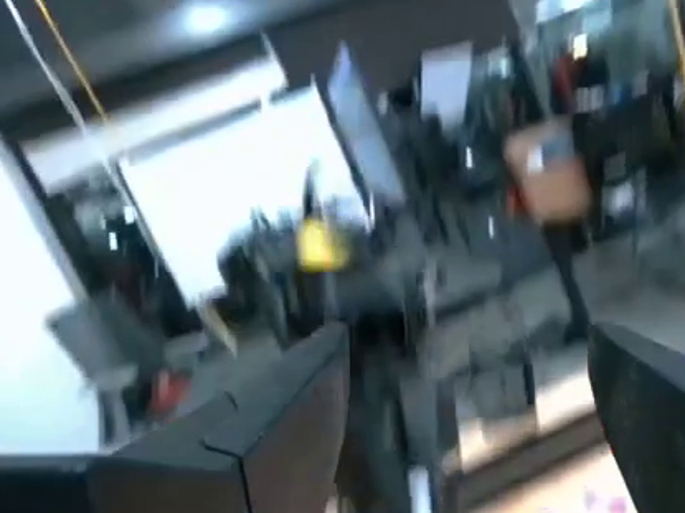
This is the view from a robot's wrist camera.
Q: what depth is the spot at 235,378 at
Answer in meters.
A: 1.328 meters
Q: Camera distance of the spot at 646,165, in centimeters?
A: 207.4 centimeters
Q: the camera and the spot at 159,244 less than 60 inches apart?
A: no
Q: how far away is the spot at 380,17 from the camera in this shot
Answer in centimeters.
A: 331.4 centimeters
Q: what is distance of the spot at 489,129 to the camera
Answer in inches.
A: 136.9 inches
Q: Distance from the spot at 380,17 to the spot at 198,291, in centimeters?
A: 199.2 centimeters
